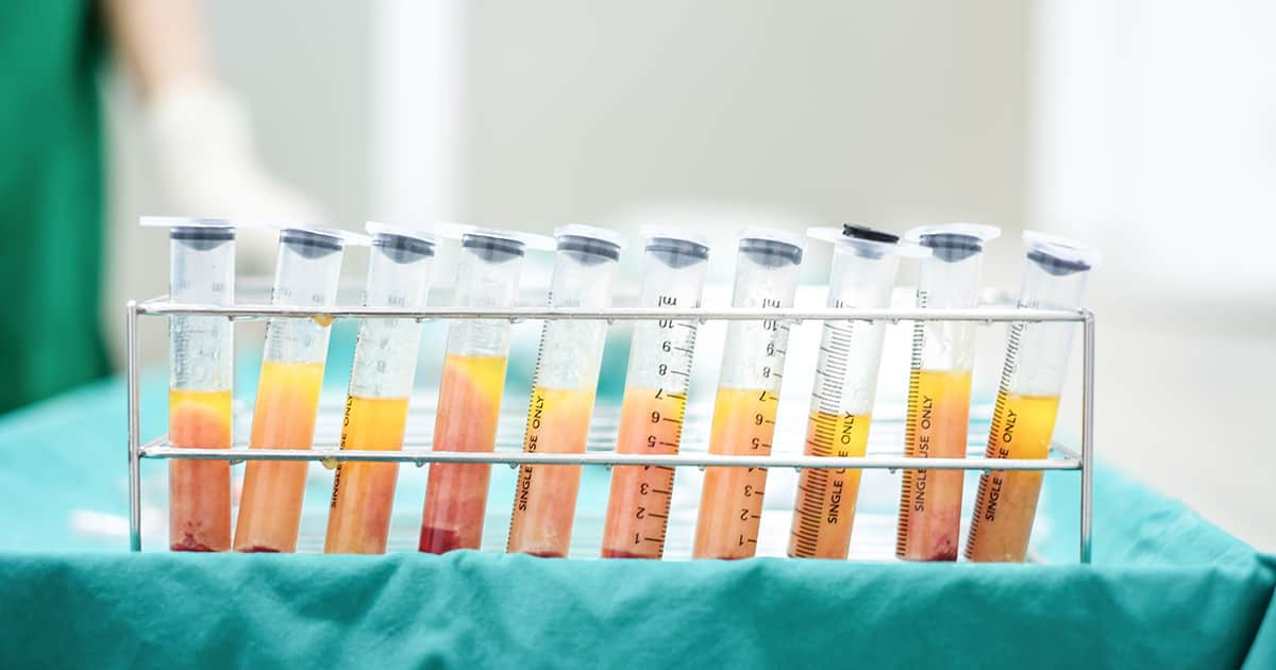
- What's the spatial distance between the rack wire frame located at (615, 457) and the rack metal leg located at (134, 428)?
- 4.8 inches
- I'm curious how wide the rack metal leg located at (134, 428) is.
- 0.1 inches
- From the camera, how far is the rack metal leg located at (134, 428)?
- 15.1 inches
